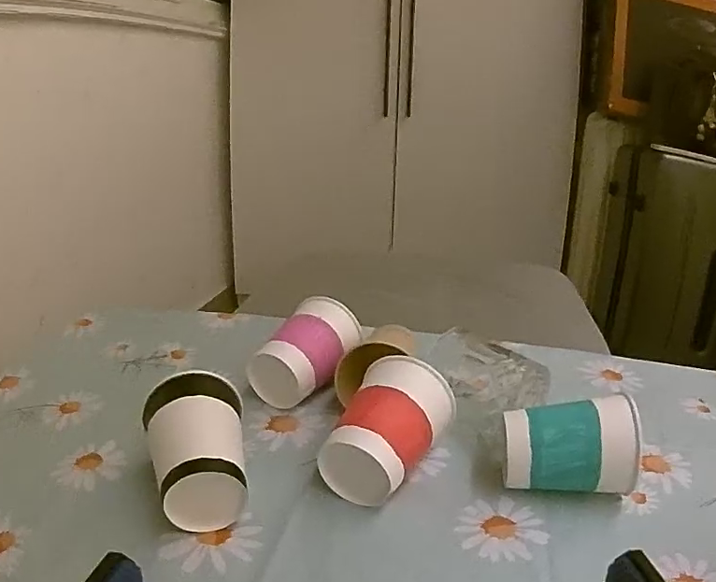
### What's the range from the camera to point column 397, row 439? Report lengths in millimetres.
353 mm from the camera.

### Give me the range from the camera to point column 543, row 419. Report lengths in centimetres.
Roughly 35.9 cm.

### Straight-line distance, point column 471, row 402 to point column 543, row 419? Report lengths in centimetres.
Roughly 6.8 cm.

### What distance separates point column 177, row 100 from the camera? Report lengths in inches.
Depth: 56.5 in.

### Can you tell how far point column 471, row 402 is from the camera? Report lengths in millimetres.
It's about 416 mm away.

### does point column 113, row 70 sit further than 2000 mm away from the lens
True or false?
False

